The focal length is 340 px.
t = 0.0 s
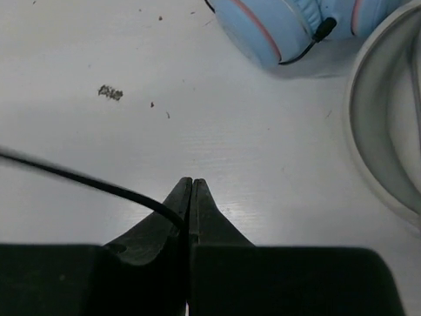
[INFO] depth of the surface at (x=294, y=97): 282 mm
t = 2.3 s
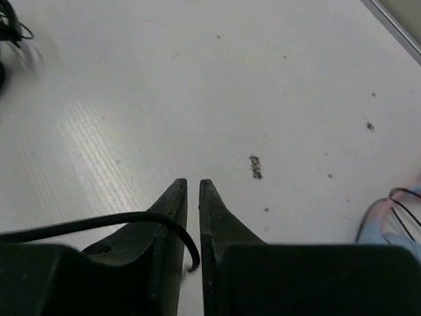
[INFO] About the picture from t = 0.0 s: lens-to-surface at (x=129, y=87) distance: 328 mm
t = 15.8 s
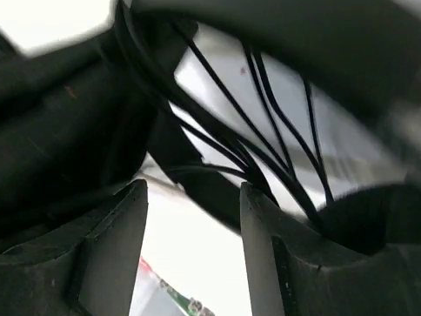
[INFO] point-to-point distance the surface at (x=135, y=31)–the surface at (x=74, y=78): 35 mm
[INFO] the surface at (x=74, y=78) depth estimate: 123 mm
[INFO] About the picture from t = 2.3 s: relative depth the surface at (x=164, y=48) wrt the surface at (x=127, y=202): 78 mm
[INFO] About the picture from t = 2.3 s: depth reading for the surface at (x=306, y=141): 413 mm
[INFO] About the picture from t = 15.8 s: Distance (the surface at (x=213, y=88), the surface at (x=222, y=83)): 9 mm
